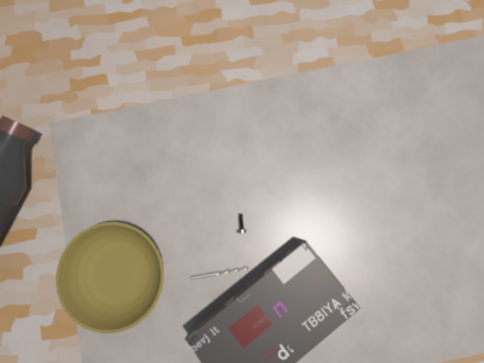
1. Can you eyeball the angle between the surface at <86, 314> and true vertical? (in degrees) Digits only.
35
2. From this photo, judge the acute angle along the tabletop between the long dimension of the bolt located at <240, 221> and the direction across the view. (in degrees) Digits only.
87
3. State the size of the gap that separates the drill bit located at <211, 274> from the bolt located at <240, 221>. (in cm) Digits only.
3
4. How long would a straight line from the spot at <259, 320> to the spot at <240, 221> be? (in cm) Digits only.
10
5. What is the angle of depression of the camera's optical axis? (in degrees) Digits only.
83
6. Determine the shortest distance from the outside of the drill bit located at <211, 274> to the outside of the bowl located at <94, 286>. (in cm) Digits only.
3
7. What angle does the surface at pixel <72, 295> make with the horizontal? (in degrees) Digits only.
54
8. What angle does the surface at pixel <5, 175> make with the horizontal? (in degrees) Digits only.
64
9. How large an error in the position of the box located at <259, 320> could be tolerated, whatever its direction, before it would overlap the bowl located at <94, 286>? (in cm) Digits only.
4
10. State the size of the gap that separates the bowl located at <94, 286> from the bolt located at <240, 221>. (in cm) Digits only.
8
